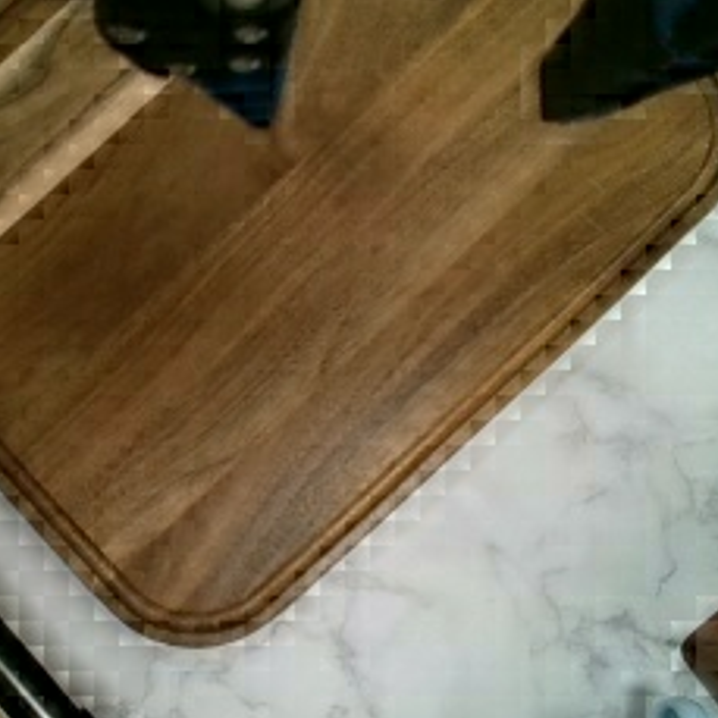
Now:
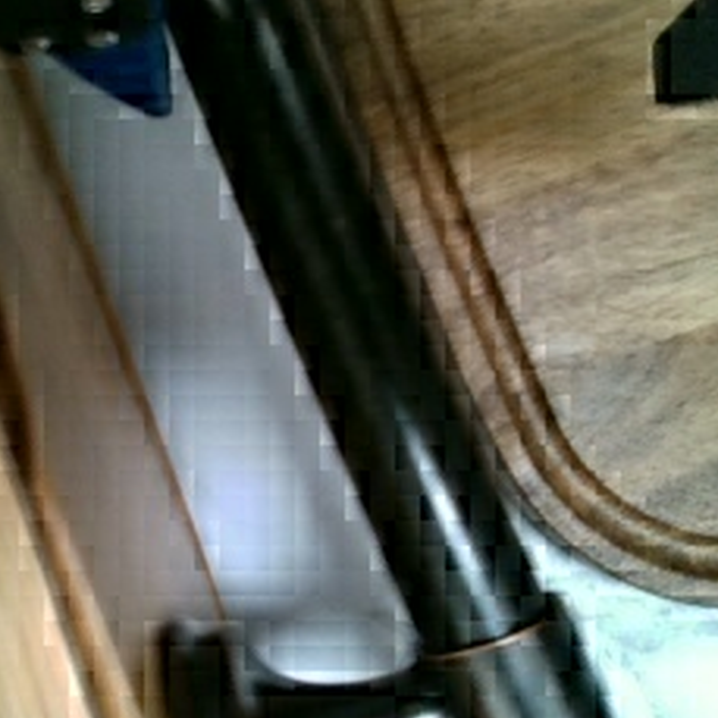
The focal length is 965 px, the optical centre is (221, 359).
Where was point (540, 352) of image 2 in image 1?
[112, 556]
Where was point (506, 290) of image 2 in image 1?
[87, 534]
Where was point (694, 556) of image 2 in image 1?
[215, 621]
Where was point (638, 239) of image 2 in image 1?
[135, 488]
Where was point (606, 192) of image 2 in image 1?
[113, 472]
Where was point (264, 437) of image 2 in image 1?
hidden
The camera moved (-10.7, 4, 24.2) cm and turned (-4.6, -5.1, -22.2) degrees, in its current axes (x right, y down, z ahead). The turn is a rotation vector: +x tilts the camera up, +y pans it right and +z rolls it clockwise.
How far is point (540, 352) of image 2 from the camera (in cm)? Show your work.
In image 1: (112, 556)
Lens distortion: small
With the camera's turn undone = (112, 556) rotated by (4.6, 5.1, 22.2) degrees = (147, 439)
Disparity in x = 147 − 540 = -393 px
Pixels from centre = 147 − 221 = -74 px
Depth = (focal length × move right − pixels from centre × move ahead) ÷ disparity = (965 × (-10.7) − (-74) × 24.2) ÷ (-393) = (-10325.5 − (-1790.8)) ÷ (-393) = -8534.7 ÷ (-393) = 21.7 cm
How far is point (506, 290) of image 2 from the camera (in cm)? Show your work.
In image 1: (87, 534)
Lens distortion: small
With the camera's turn undone = (87, 534) rotated by (4.6, 5.1, 22.2) degrees = (132, 410)
Disparity in x = 132 − 506 = -374 px
Pixels from centre = 132 − 221 = -89 px
Depth = (focal length × move right − pixels from centre × move ahead) ÷ disparity = (965 × (-10.7) − (-89) × 24.2) ÷ (-374) = (-10325.5 − (-2153.8)) ÷ (-374) = -8171.7 ÷ (-374) = 21.8 cm
